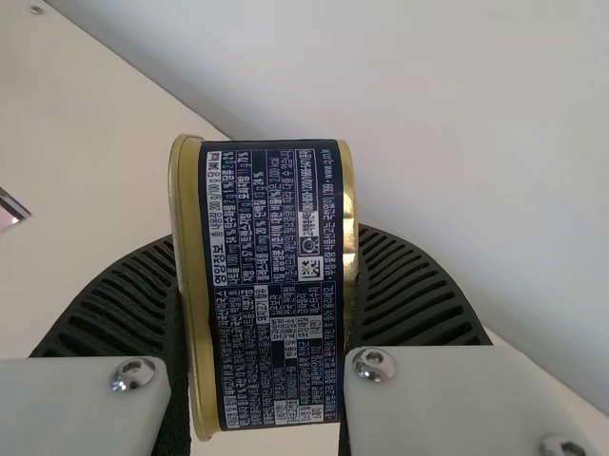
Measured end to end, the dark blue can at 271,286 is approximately 2.9 inches.
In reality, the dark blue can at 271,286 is 1.7 inches wide.
